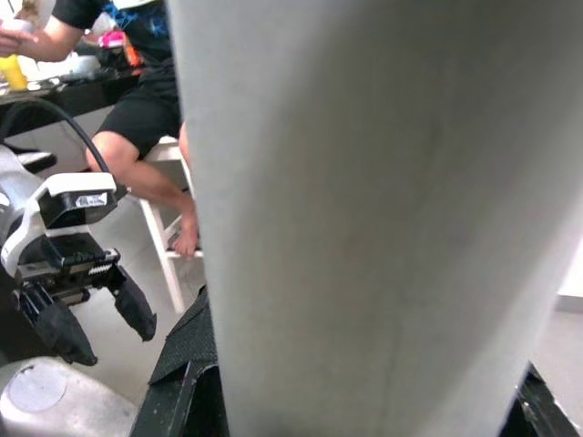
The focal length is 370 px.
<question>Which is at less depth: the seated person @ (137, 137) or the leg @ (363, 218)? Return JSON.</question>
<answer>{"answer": "leg"}</answer>
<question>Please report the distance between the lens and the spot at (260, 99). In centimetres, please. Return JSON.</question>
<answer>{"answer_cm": 5}</answer>
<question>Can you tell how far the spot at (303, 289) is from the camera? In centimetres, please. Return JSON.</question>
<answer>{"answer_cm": 5}</answer>
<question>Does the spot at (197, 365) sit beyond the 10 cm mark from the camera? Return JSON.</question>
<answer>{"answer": false}</answer>
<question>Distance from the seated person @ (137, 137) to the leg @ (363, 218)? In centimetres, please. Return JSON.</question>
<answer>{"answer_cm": 100}</answer>
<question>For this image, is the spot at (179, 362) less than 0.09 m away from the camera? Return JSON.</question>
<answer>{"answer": true}</answer>
